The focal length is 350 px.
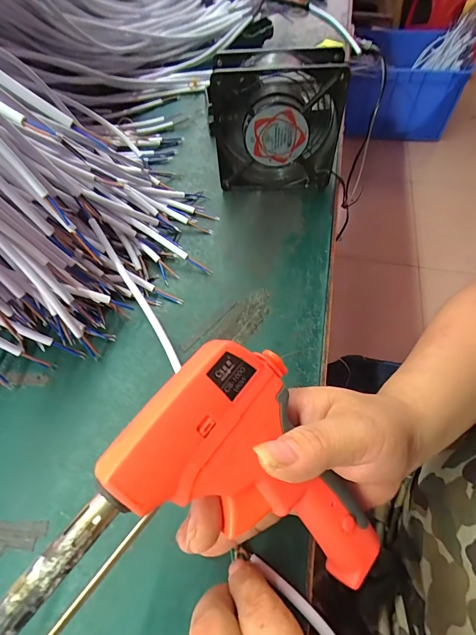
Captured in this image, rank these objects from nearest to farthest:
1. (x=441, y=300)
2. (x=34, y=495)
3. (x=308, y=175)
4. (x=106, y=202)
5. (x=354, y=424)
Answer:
(x=354, y=424), (x=34, y=495), (x=106, y=202), (x=308, y=175), (x=441, y=300)

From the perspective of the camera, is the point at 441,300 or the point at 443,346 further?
the point at 441,300

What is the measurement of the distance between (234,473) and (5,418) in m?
0.206

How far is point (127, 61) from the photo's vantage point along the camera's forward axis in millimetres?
503

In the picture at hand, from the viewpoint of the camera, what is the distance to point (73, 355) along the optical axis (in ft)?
0.950

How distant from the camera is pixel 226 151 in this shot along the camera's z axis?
380 mm

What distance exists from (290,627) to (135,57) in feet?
2.145

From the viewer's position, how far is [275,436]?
171 mm

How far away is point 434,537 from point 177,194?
39.0 cm

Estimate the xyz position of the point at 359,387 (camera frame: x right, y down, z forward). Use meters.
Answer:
(0.152, 0.088, 0.438)

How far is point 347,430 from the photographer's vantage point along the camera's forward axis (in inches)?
6.65

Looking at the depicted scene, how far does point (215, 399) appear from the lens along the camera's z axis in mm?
158

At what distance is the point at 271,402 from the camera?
0.569 ft

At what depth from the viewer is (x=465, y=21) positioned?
4.906ft

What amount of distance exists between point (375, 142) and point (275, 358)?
1635 millimetres

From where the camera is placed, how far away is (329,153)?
0.360 meters

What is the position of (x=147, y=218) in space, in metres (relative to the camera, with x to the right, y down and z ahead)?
(-0.087, -0.095, 0.337)

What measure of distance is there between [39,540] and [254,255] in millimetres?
277

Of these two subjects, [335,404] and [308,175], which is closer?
[335,404]

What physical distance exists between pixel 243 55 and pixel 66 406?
1.123ft

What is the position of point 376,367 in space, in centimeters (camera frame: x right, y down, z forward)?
(17.5, 6.4, 44.4)

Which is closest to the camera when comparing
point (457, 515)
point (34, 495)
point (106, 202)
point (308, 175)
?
point (34, 495)

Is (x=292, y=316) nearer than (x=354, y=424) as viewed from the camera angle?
No
